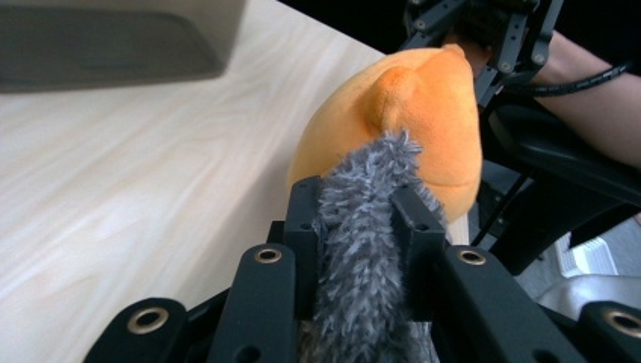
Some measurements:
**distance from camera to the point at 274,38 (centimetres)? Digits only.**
41.0

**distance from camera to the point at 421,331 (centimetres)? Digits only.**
7.7

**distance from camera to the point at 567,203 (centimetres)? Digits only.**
43.2

